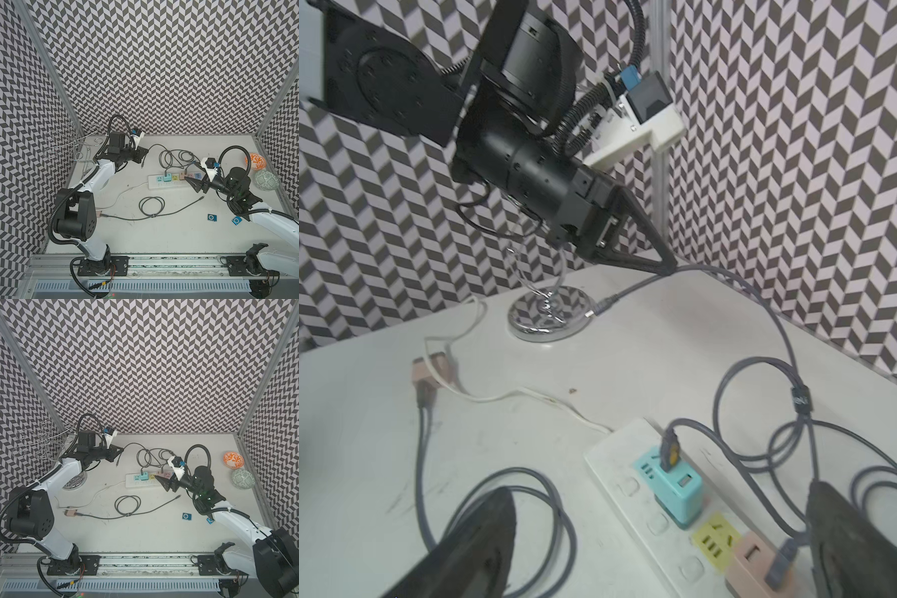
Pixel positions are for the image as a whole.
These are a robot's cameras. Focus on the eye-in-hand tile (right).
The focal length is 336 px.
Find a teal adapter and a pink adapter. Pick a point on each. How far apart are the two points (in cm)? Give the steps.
Teal adapter: pixel (666, 480), depth ≈ 27.7 cm
Pink adapter: pixel (755, 561), depth ≈ 22.9 cm
Difference across the image ≈ 6.2 cm
Depth difference = 27.7 - 22.9 = 4.8 cm
Distance = sqrt(difference across the image^2 + depth difference^2) = sqrt(6.2^2 + 4.8^2) = 7.8 cm
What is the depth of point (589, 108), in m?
0.283
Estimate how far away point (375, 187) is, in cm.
53.1
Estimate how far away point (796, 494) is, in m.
0.351
